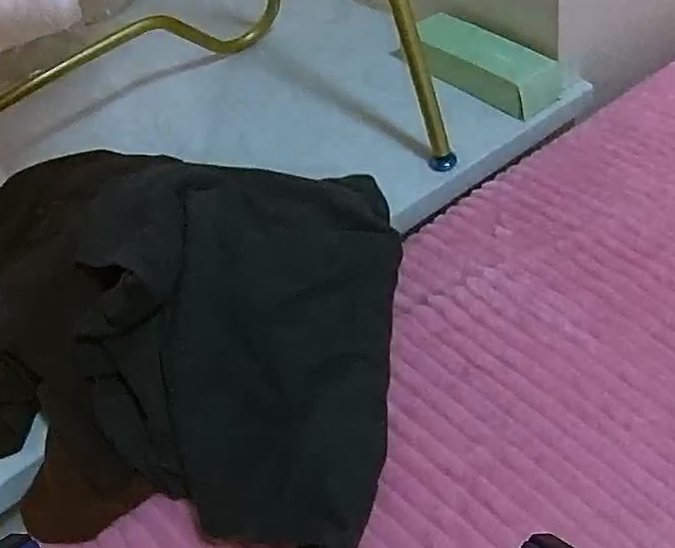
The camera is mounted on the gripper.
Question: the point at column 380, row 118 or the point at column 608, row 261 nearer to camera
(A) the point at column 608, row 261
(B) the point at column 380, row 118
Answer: A

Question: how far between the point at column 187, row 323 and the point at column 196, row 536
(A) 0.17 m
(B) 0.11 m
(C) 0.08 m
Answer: A

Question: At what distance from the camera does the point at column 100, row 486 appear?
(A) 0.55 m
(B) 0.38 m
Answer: A

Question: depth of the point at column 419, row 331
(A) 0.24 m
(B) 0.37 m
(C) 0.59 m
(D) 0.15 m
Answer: C

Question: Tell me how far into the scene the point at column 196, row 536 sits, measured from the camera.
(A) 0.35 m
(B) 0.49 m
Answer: B

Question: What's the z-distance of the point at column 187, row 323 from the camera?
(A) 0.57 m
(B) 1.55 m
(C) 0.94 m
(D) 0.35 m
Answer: A

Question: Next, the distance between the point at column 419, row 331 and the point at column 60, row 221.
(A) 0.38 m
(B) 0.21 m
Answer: A

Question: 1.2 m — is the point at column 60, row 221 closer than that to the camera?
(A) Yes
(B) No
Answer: A

